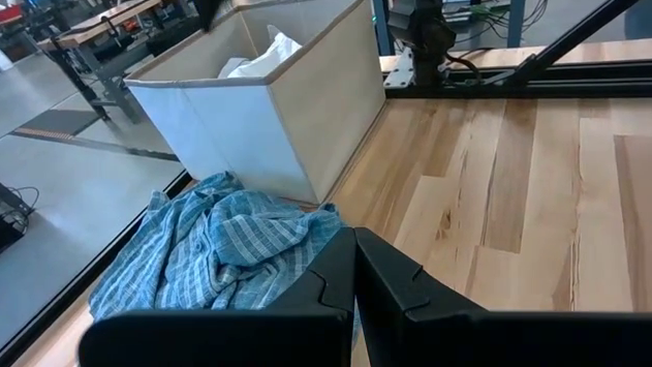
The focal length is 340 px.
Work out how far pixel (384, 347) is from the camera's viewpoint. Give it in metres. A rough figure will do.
Approx. 0.07 m.
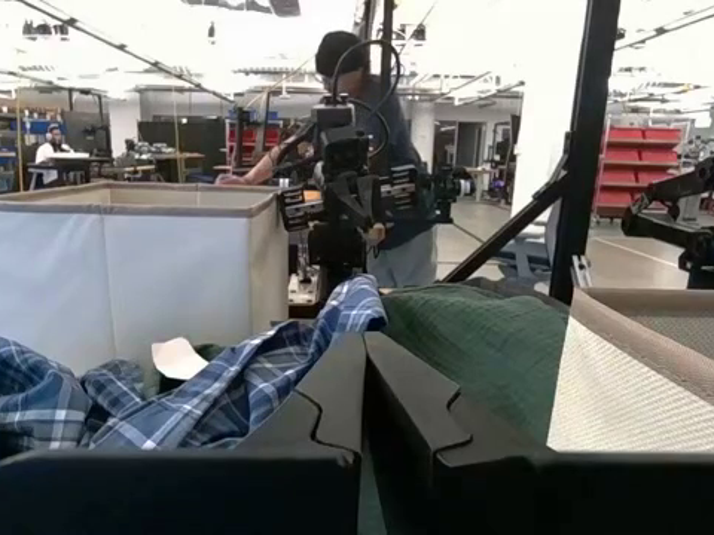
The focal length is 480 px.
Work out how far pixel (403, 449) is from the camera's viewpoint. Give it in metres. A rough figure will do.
Approx. 0.07 m.
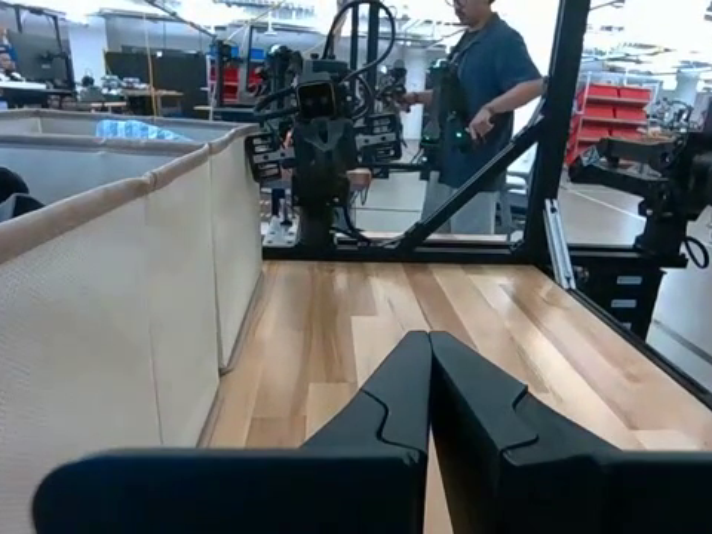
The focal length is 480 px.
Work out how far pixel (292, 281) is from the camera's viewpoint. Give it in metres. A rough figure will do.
Approx. 0.70 m.
